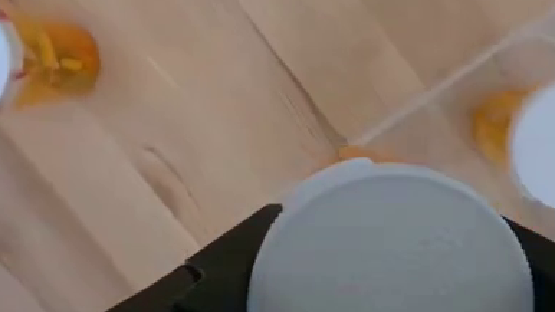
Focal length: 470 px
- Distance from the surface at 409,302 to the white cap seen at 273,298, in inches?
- 0.8 in.
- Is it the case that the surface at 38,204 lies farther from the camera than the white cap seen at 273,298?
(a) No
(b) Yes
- b
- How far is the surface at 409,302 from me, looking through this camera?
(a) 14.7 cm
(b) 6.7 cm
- b
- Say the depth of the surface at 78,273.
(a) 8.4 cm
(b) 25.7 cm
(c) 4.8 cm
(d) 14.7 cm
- b
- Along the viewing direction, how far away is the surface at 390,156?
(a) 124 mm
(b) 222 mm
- b
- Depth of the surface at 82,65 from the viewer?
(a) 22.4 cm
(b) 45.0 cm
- a
